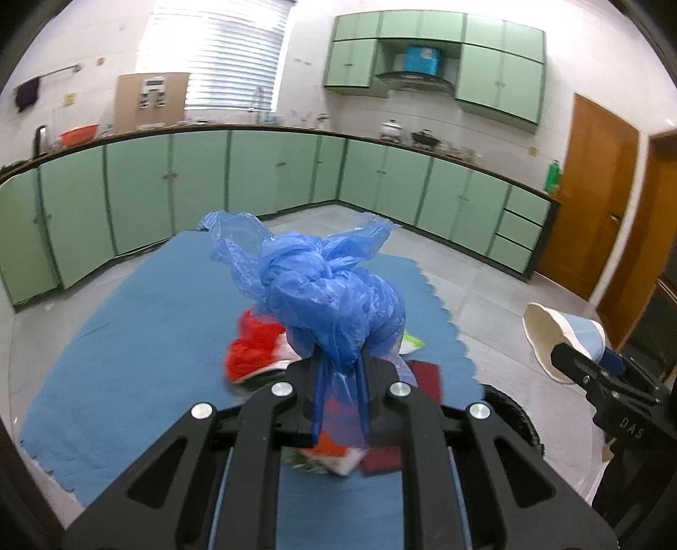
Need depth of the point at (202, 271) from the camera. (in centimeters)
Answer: 41.2 centimeters
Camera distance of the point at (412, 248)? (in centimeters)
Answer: 202.0 centimeters
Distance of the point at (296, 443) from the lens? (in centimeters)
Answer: 6.2 centimeters
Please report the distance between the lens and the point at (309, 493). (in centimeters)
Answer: 16.0 centimeters
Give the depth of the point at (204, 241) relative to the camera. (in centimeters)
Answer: 50.7 centimeters
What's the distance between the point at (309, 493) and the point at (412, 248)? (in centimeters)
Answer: 199.7 centimeters
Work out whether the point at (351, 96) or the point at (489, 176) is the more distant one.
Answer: the point at (351, 96)
